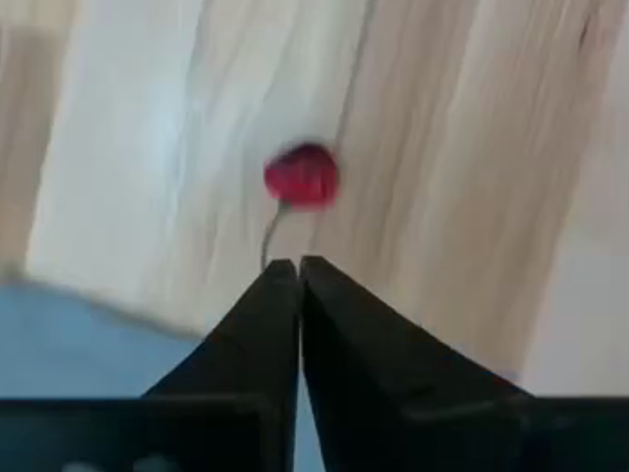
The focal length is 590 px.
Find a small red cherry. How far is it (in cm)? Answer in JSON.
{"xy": [300, 177], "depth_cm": 19.3}
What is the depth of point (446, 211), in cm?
19.0
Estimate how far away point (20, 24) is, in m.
0.206
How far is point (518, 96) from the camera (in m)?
0.185
